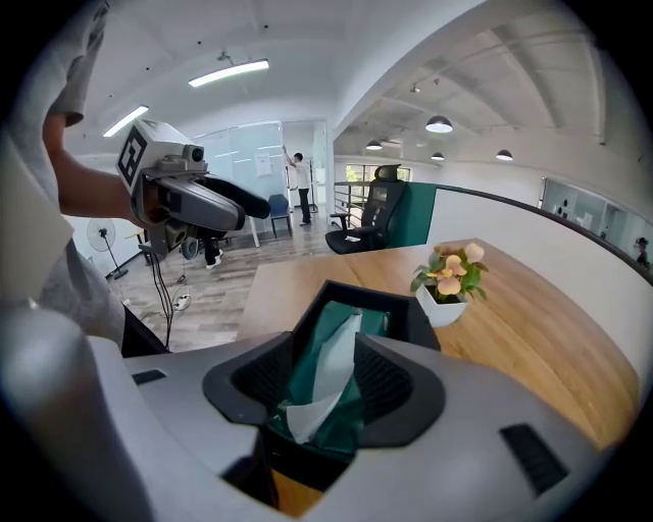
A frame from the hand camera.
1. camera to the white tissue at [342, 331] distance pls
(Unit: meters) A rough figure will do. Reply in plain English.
The camera is 0.15 meters from the white tissue at [342, 331].
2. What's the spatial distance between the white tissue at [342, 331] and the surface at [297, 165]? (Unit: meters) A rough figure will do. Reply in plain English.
The distance is about 3.79 meters.
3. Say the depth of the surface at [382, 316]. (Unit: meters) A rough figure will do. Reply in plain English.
Roughly 0.18 meters.
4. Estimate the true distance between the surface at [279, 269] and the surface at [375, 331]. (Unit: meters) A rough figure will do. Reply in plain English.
Straight line: 0.34 meters.
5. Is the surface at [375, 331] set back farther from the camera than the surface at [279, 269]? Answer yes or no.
no
